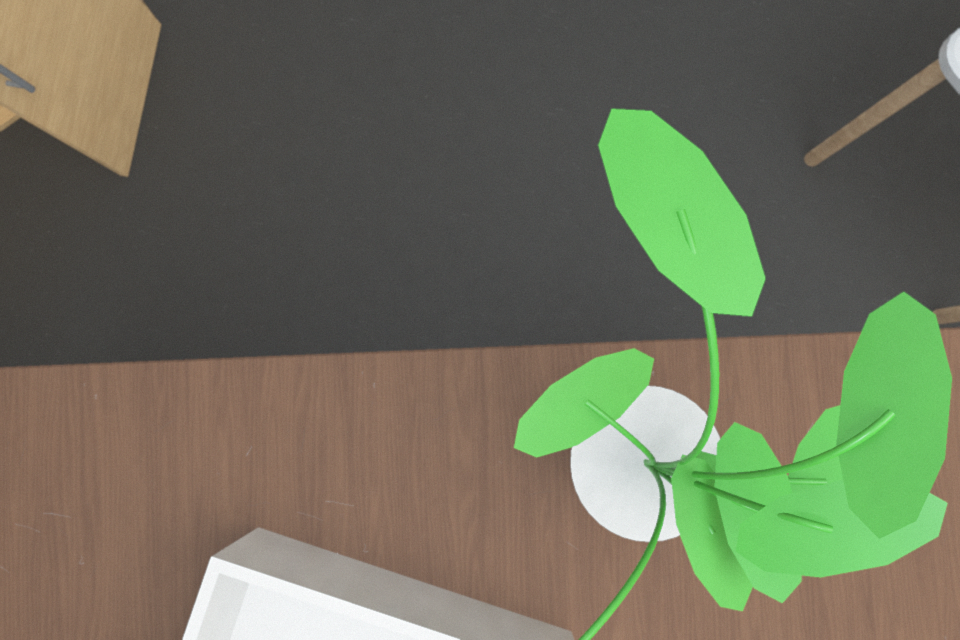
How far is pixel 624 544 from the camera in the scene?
2.264 ft

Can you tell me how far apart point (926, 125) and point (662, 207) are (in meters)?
1.413

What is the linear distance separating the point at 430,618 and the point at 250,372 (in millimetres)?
278

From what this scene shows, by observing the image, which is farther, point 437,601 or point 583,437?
point 437,601

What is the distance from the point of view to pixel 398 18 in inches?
58.39

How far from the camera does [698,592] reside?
0.686 meters

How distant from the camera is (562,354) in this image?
0.706 meters

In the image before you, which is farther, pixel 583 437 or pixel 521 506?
pixel 521 506

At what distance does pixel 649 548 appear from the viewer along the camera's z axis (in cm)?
41.5

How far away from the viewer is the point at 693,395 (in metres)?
0.702

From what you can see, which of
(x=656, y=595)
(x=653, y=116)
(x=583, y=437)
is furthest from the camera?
(x=656, y=595)

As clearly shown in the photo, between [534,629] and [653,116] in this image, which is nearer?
[653,116]

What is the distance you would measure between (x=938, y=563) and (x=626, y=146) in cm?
58.2

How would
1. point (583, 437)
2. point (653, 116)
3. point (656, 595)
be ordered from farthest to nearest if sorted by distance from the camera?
point (656, 595) > point (583, 437) > point (653, 116)

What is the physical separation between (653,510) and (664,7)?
1.197 m

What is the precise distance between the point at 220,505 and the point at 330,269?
2.601 ft

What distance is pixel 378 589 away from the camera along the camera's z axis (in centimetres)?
62.5

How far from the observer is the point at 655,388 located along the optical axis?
1.952 feet

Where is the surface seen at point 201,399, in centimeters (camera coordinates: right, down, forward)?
(-25.9, 7.4, 70.3)

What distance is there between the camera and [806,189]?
144.9 centimetres

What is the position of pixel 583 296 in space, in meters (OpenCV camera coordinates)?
(0.196, -0.045, 1.433)

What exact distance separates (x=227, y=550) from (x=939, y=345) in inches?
20.20

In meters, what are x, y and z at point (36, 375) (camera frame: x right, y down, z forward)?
(-0.414, 0.052, 0.706)
